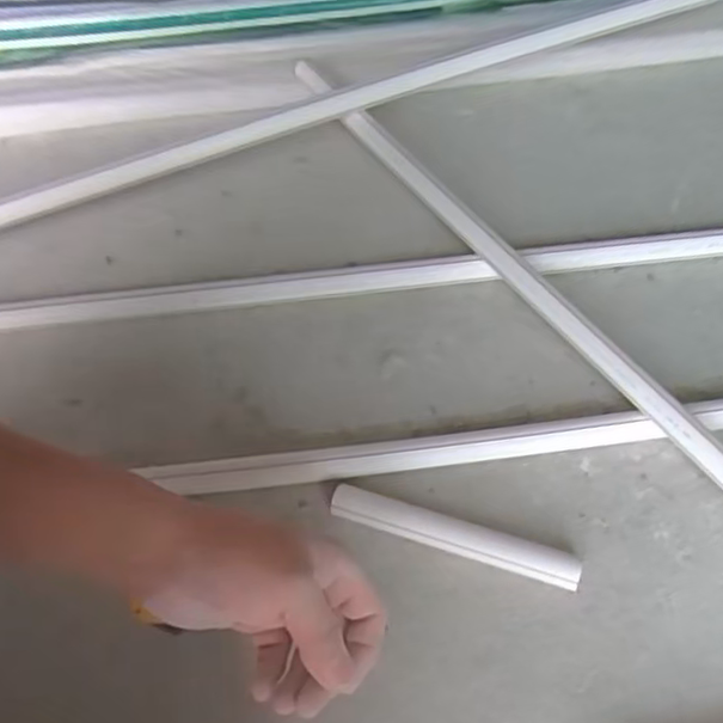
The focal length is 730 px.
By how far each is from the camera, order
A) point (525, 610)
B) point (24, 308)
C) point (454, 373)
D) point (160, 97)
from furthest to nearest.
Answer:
point (160, 97) → point (24, 308) → point (454, 373) → point (525, 610)

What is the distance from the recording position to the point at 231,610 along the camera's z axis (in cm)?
37.6

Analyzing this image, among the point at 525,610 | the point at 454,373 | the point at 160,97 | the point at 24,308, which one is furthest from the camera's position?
the point at 160,97

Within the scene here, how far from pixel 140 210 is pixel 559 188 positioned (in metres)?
0.436

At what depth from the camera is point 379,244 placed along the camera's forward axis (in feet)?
2.425

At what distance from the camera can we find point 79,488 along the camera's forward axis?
0.389 metres

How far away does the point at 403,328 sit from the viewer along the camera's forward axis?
68.6 cm

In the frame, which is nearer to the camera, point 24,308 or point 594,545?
point 594,545

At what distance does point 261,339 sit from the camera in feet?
2.298

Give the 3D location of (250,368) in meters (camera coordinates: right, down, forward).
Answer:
(-0.097, 0.008, 0.680)

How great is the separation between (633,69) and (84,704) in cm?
83.6

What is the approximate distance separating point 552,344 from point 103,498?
406 millimetres

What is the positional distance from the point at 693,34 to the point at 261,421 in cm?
66.5

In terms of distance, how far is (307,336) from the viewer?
700mm

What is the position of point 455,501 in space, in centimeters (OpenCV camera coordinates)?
(7.7, 11.4, 57.7)

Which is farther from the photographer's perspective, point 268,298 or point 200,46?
point 200,46

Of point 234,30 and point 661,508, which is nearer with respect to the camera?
point 661,508

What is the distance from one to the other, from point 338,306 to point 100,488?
364mm

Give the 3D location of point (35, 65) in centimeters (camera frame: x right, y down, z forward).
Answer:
(-36.0, -32.9, 91.1)

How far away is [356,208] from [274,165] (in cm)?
11.9

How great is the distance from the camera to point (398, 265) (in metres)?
0.690

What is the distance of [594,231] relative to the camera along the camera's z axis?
0.717 metres

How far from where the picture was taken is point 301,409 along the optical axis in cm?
64.4
